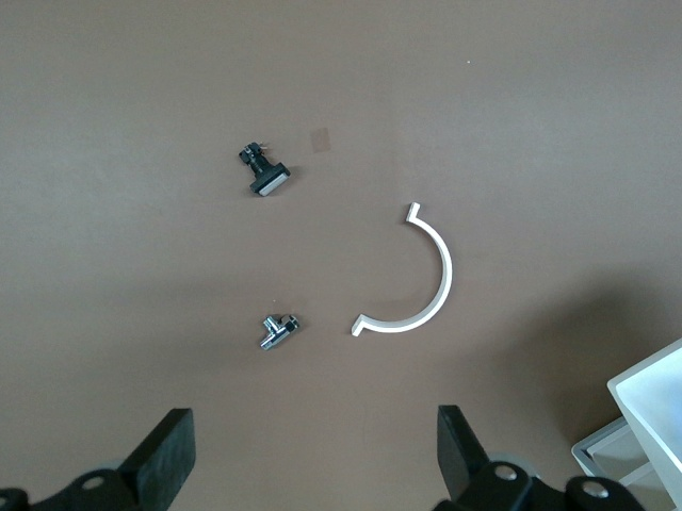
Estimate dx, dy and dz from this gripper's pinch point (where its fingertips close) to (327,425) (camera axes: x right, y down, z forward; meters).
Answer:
(-0.014, 0.175, 0.427)

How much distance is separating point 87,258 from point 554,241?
2.079 ft

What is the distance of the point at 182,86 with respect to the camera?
0.527 m

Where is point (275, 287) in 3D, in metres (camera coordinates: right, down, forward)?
(-0.094, 0.038, 0.564)

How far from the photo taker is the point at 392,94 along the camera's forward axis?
529 millimetres

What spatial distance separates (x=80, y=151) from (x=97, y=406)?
35.6cm

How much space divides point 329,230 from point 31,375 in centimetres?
47.1

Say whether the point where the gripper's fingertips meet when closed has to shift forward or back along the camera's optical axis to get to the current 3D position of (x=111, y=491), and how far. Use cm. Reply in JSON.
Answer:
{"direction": "back", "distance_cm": 6.4}

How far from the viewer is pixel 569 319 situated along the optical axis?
57.0cm

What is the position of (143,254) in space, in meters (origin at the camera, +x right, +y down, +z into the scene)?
(-0.272, -0.007, 0.557)

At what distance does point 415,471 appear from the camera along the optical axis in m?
0.601

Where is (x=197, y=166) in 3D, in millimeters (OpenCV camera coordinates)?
(-193, -123, 541)

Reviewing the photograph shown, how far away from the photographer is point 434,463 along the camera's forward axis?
1.967ft

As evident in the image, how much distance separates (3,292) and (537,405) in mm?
764

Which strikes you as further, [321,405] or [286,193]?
[321,405]

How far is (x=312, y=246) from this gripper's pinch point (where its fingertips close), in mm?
401

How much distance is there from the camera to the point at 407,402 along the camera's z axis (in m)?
0.587

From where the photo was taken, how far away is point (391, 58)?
1.717 feet

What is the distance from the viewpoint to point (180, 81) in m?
0.527

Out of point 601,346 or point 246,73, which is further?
point 601,346

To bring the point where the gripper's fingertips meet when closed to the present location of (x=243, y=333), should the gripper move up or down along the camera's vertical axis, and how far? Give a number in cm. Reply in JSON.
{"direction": "down", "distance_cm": 4.0}

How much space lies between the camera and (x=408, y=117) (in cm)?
53.3

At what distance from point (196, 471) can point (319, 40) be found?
62.1cm

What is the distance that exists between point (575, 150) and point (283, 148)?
1.257 feet
